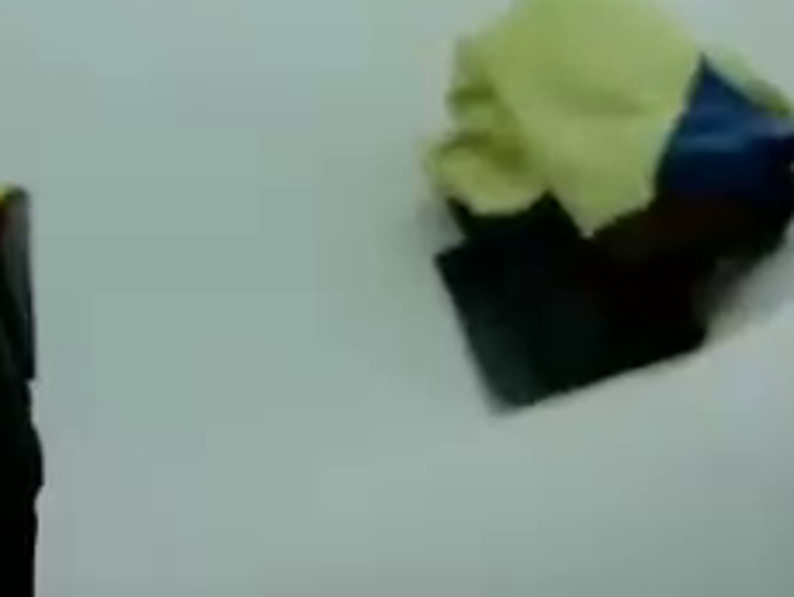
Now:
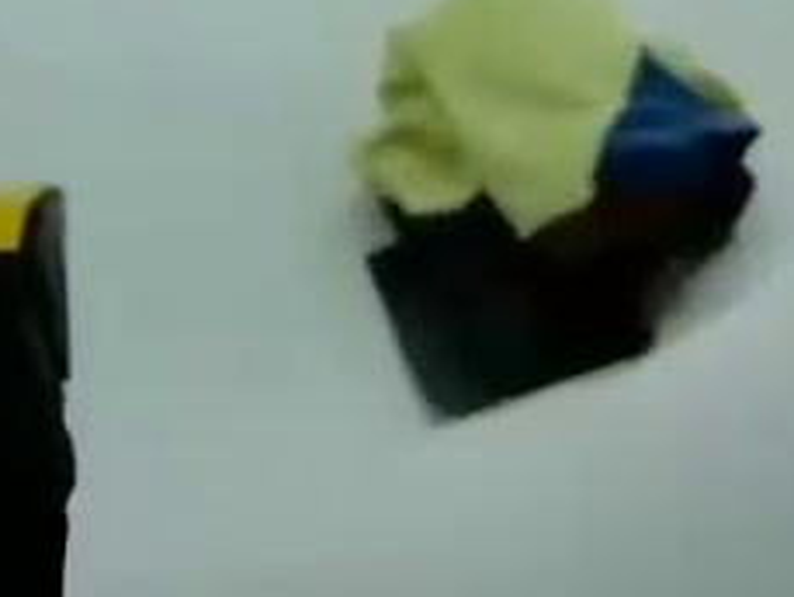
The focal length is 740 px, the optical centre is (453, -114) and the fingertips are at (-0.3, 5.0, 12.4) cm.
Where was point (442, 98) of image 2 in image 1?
[508, 105]
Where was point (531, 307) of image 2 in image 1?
[598, 308]
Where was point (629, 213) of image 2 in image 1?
[686, 215]
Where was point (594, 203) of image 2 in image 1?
[654, 204]
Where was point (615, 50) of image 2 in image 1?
[674, 58]
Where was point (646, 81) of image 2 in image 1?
[704, 89]
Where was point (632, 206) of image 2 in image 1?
[689, 208]
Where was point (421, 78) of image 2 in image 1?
[488, 85]
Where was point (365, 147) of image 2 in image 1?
[434, 151]
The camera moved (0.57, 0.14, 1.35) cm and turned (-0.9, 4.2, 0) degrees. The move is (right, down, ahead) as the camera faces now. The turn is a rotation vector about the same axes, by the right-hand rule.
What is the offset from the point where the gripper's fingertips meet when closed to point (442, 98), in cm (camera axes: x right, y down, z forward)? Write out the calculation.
In image 1: (508, 105)
Lens distortion: too large to triangulate
Depth by eye ≈ 31.5 cm
Right of the camera ≈ -0.5 cm
Down from the camera ≈ 9.3 cm
From the fingertips = (right, down, depth) − fingertips = (-0.5, 9.3, 31.5) − (-0.3, 5.0, 12.4) = (-0.2, 4.3, 19.1) cm
Between the fingers? no
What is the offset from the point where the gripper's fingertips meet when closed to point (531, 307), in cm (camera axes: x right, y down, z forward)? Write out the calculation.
In image 1: (598, 308)
Lens distortion: too large to triangulate
Depth by eye ≈ 26.3 cm
Right of the camera ≈ 3.1 cm
Down from the camera ≈ 17.0 cm
From the fingertips = (right, down, depth) − fingertips = (3.1, 17.0, 26.3) − (-0.3, 5.0, 12.4) = (3.4, 12.0, 13.9) cm
Between the fingers? no
